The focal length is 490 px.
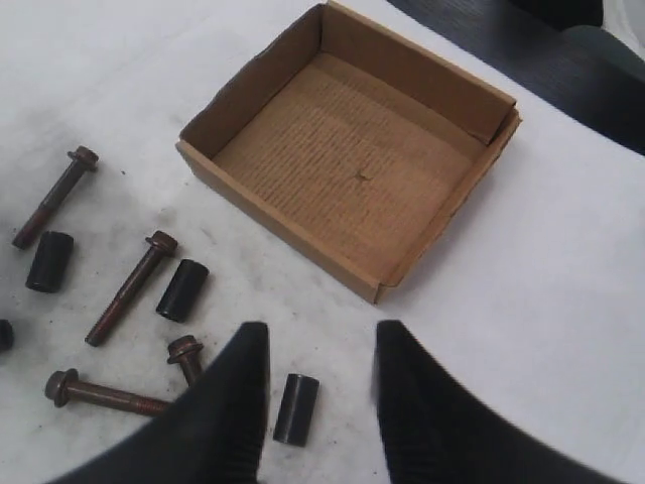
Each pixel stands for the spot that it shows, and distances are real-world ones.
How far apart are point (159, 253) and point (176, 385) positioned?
7.7 centimetres

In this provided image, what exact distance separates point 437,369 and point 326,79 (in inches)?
11.99

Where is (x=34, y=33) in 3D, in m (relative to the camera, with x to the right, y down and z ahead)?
(-0.223, -0.143, 0.385)

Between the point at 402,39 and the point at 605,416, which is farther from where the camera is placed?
the point at 402,39

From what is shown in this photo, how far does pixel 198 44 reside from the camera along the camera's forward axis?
38.2cm

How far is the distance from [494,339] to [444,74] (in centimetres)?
17.1

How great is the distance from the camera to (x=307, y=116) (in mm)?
353

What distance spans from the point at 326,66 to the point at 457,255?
17.2 centimetres

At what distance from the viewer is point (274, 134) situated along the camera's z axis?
0.35 m

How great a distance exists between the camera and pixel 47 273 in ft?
0.95

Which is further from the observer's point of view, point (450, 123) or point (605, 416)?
point (450, 123)

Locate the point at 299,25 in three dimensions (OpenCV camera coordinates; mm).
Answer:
(-17, -135, 347)

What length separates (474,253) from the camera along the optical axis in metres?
0.31

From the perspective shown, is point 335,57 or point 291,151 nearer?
point 291,151

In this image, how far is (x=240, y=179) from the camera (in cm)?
33.0

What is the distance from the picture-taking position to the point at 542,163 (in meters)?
0.34

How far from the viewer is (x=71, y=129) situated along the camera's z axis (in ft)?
1.14

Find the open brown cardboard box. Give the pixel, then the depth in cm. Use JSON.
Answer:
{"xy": [273, 216], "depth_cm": 27.9}
